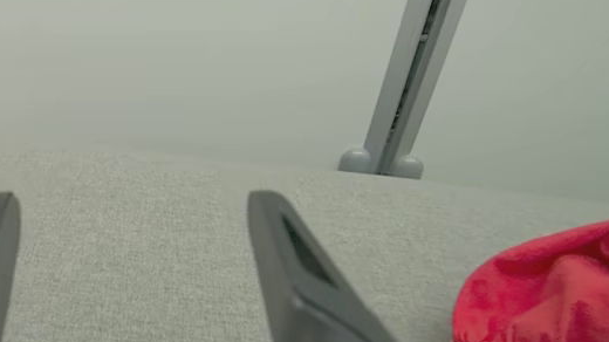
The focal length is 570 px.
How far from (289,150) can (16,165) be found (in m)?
0.484

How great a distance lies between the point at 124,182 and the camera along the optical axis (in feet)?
1.294

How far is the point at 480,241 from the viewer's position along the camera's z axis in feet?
1.367

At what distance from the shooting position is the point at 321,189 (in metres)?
0.454

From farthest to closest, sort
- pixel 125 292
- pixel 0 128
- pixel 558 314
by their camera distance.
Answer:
pixel 0 128 > pixel 125 292 > pixel 558 314

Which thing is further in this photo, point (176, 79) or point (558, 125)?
point (558, 125)

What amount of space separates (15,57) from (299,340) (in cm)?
74.8

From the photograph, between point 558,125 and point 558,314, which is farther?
point 558,125

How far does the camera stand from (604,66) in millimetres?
835

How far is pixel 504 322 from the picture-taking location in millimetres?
275

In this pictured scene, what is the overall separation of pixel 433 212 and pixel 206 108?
1.363 ft

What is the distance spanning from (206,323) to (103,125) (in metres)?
0.560

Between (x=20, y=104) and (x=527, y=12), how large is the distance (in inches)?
26.04

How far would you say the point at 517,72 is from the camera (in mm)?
824

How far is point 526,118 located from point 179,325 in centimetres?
69.2

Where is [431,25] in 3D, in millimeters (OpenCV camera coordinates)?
(153, -184, 790)

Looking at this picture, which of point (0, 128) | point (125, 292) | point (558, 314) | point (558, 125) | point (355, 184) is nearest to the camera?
point (558, 314)

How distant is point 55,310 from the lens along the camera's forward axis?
0.860ft

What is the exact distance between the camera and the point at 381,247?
37.8 cm

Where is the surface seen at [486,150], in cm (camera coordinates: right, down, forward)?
(23.8, -2.7, 87.5)

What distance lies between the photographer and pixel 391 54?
0.788 meters

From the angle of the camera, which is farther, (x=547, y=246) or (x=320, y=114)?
(x=320, y=114)

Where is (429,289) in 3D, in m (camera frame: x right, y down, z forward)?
(0.066, 0.067, 0.348)
